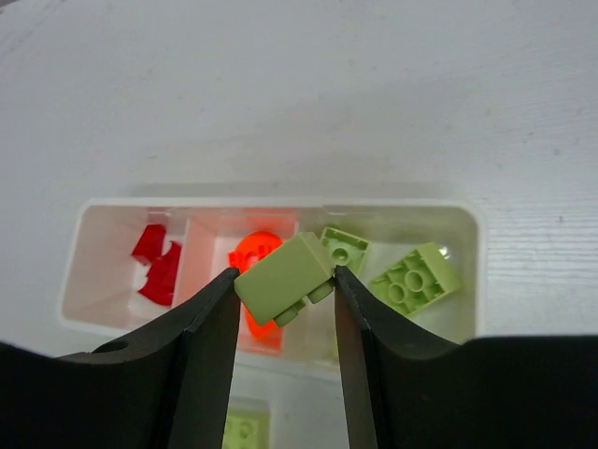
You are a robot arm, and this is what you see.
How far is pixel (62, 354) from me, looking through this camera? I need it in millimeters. About 342 millimeters
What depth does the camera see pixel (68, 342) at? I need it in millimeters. About 342 millimeters
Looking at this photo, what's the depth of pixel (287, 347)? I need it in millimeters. About 224 millimeters
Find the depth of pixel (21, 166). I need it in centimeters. About 43.0 centimeters
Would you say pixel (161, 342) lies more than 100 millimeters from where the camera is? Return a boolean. False
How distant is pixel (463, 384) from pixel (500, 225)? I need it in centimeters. About 22.9 centimeters
